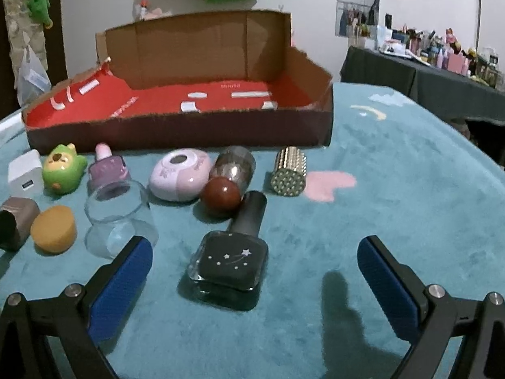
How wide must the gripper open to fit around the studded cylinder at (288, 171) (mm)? It's about 23 millimeters across.
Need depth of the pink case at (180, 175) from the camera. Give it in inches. Roughly 6.4 inches from the viewpoint.
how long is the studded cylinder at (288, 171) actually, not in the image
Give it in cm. around 3.8 centimeters
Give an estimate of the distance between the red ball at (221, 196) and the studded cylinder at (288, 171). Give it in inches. Close to 2.0 inches.
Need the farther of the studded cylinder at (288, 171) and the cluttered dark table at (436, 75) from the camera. The cluttered dark table sits farther back.
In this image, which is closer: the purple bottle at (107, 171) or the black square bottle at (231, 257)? It's the black square bottle.
